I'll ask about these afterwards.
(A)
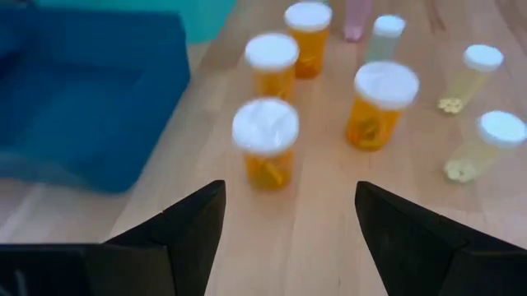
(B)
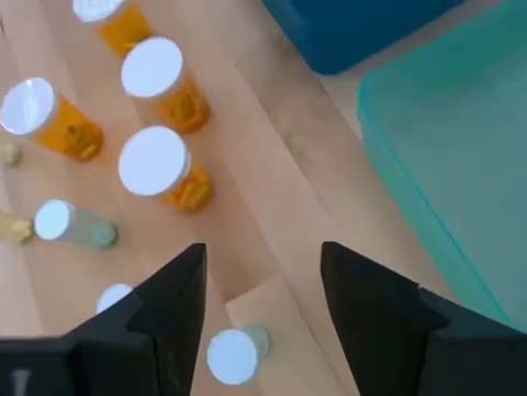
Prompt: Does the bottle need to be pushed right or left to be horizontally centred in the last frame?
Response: right

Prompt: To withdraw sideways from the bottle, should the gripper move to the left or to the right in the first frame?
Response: left

